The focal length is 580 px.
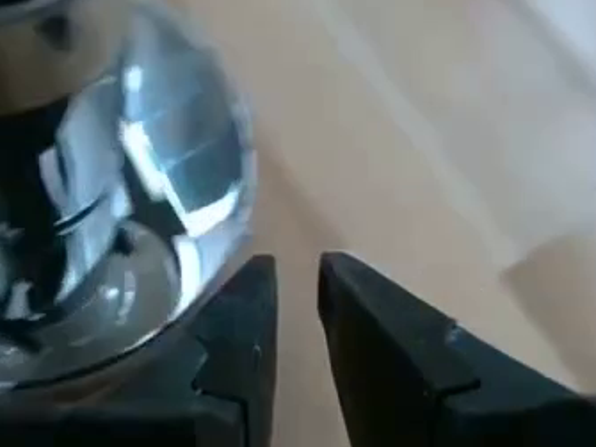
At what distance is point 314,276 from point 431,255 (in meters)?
0.033

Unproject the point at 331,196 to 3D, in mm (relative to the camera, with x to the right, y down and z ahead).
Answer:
(8, -7, 154)

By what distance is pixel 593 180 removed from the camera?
0.596ft

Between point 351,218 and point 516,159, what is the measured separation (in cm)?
5.9

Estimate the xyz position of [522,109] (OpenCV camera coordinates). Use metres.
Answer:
(0.070, -0.036, 0.187)

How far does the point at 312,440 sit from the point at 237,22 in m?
0.116

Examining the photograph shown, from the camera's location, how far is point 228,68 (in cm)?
16.1

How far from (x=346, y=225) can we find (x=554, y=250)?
0.198 feet

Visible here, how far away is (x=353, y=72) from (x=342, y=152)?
2.9cm

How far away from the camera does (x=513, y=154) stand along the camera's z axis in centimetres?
17.7

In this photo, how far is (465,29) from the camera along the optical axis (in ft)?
0.640

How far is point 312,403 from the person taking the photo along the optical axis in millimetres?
130

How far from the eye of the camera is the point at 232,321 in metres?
0.076

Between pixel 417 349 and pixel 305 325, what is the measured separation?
68 mm

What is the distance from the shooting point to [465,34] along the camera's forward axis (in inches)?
7.64

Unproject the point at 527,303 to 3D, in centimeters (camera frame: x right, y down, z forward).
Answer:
(5.9, 2.0, 15.6)

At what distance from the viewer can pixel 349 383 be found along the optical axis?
92mm

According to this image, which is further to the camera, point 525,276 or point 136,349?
point 525,276

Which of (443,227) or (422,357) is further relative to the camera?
(443,227)

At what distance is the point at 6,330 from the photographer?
0.328ft

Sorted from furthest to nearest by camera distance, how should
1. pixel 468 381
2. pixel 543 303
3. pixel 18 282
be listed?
pixel 543 303
pixel 18 282
pixel 468 381

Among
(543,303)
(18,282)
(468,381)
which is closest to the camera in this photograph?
(468,381)

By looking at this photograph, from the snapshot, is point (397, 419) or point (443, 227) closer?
point (397, 419)
